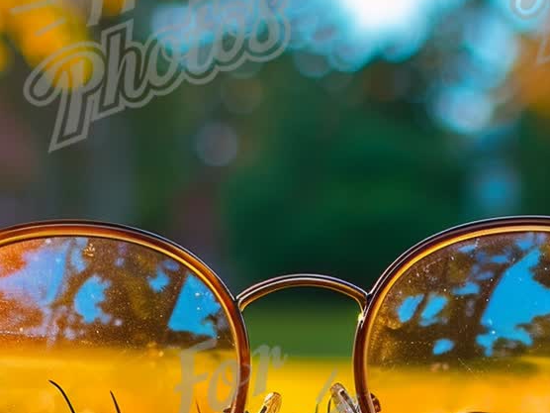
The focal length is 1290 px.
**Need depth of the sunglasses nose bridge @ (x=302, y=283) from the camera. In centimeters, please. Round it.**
20 cm.

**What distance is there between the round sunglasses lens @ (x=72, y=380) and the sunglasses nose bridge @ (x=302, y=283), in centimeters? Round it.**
4 cm.

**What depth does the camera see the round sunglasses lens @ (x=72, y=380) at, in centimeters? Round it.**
19 cm.

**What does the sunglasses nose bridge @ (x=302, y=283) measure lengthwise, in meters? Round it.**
0.02 m.

